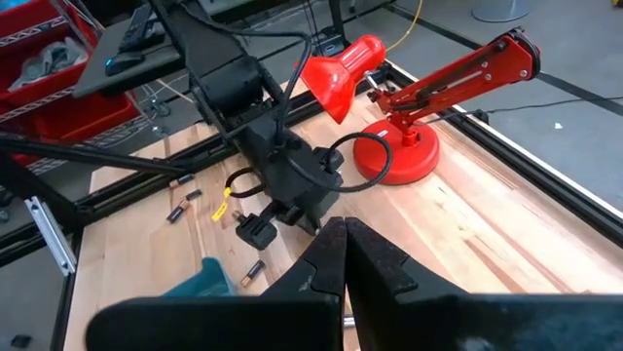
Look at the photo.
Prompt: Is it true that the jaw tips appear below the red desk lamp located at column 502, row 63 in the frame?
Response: Yes.

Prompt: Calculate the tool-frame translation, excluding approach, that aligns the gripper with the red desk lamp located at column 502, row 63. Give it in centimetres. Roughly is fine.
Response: Right: 18 cm, up: 5 cm.

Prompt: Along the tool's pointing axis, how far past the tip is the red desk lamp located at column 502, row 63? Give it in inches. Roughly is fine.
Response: 9 in.

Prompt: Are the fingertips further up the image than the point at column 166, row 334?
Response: Yes.

